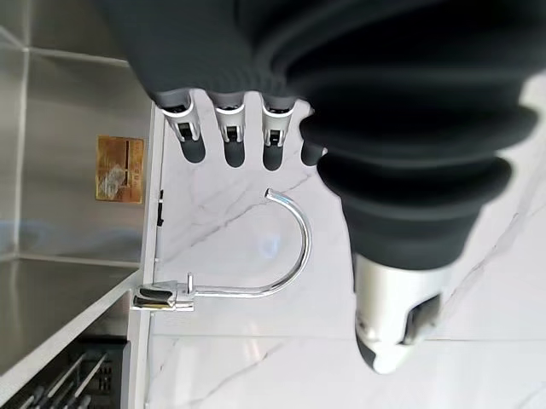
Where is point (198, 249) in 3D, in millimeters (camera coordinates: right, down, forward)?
(-170, 61, 575)

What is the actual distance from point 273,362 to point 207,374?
0.15 metres

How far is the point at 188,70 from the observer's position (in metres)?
0.08

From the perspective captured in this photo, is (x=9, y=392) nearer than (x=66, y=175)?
Yes

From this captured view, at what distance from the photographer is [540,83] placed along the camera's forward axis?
628mm

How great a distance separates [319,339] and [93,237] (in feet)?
1.71

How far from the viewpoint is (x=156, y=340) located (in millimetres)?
572

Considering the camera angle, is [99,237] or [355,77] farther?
[99,237]

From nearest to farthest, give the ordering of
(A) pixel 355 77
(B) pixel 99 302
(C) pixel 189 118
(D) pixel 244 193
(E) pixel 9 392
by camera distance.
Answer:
1. (A) pixel 355 77
2. (C) pixel 189 118
3. (E) pixel 9 392
4. (B) pixel 99 302
5. (D) pixel 244 193

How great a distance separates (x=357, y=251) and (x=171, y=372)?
0.66 metres

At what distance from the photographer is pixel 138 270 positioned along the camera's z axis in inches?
17.68

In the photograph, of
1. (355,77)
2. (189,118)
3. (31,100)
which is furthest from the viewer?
(31,100)

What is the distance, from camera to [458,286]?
0.65 metres

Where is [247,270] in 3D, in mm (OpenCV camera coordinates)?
(-65, 112, 598)

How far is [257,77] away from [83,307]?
31.5cm

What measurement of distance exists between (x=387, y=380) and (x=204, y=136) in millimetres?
739

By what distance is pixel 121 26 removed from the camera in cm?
6.3

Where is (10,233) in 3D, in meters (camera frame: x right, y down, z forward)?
(-0.413, 0.018, 0.408)

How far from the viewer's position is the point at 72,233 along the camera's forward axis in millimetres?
432

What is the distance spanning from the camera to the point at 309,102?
64mm

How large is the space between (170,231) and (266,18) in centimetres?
55.9

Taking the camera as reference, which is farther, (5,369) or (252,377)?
(252,377)

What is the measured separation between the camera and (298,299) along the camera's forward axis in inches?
24.55
